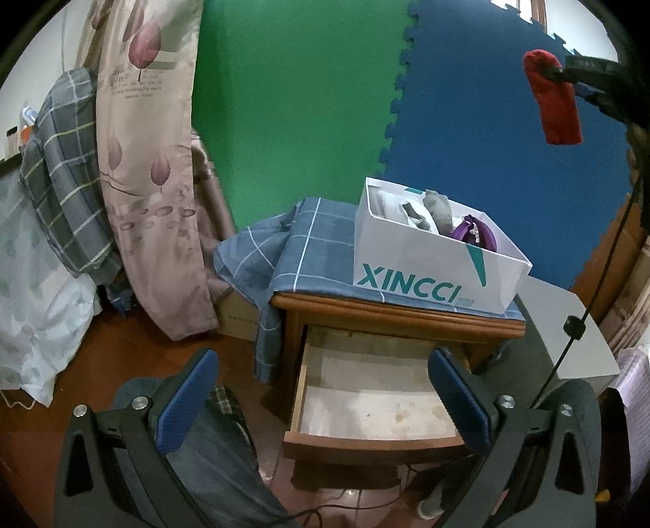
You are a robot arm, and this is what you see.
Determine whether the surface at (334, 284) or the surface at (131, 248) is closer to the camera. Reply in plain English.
The surface at (334, 284) is nearer the lens.
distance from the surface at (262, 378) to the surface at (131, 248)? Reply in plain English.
Approximately 47.9 cm.
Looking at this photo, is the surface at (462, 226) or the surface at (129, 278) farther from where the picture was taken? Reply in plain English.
That's the surface at (129, 278).
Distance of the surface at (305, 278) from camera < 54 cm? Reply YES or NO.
YES
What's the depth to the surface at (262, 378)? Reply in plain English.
Close to 51.4 cm.
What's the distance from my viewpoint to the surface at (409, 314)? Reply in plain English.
Somewhere near 33.9 cm.
